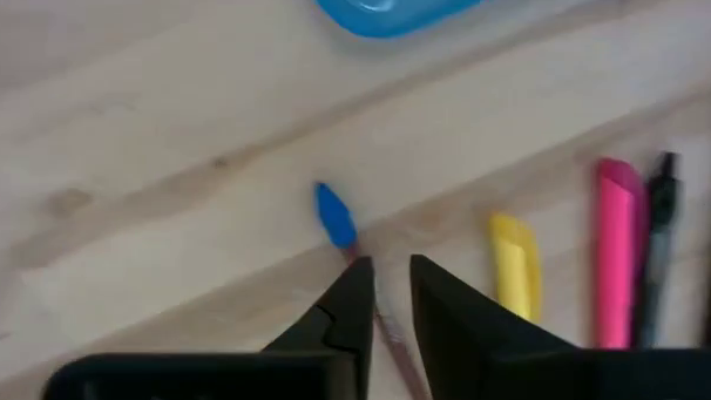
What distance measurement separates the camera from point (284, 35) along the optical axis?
13.4 cm

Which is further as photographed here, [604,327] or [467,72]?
[604,327]

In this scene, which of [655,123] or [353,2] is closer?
[353,2]

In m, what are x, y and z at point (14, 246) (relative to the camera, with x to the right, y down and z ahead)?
(-0.128, 0.018, 0.140)

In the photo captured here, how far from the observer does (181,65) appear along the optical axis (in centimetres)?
13.3

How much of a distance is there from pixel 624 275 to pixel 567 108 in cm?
7.5

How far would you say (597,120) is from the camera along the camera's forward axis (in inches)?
6.01

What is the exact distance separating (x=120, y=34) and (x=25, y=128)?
48mm

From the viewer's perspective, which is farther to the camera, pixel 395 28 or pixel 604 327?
pixel 604 327

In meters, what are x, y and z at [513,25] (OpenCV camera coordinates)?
(0.059, -0.065, 0.142)

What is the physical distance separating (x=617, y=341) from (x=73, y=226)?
230mm

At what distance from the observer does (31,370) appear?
150 mm

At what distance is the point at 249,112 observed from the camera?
0.138 meters

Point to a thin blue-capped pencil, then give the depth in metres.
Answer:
(338, 216), 0.146 metres

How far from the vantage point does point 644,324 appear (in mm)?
167

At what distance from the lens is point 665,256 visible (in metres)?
0.165

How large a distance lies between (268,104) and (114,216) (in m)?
0.072

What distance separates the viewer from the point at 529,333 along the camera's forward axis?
6.3 centimetres
